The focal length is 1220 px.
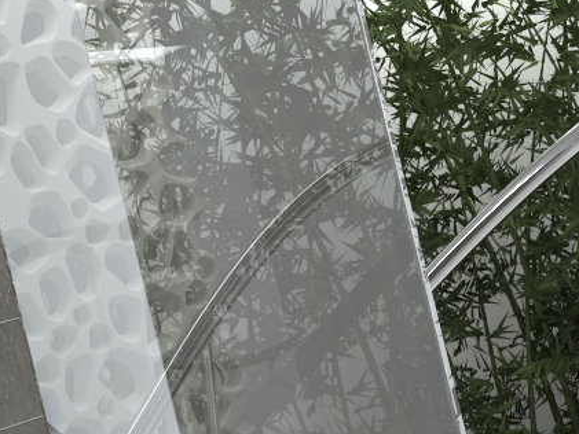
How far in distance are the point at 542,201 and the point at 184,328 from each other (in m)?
2.90

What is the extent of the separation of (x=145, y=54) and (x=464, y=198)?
334cm

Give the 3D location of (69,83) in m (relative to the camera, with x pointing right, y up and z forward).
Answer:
(-0.31, 0.19, 1.74)

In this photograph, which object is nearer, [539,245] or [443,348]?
[443,348]

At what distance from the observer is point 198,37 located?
1.94m

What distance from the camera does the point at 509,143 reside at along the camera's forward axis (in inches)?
172

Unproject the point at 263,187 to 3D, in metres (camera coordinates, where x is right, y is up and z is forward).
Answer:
(-0.04, 0.05, 1.98)

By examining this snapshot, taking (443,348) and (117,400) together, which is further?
(443,348)

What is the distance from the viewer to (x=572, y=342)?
4.68 meters

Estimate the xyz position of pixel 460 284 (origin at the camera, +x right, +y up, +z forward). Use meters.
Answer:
(0.70, -0.28, 5.06)

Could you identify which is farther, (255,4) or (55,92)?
(255,4)

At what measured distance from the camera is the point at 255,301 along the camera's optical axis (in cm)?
192

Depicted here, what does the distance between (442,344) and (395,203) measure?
0.90 ft

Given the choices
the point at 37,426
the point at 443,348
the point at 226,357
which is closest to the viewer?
the point at 37,426

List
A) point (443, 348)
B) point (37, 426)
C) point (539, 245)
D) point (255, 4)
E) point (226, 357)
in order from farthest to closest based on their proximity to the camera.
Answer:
point (539, 245) > point (443, 348) > point (255, 4) > point (226, 357) > point (37, 426)

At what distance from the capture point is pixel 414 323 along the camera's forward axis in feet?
7.22

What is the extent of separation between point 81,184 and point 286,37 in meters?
0.54

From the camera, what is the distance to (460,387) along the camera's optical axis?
4935 mm

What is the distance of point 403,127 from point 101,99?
351 centimetres

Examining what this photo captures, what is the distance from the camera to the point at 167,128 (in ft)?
6.09

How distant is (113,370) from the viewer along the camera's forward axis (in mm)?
1699

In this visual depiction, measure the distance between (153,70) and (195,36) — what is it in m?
0.12

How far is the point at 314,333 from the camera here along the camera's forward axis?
201cm
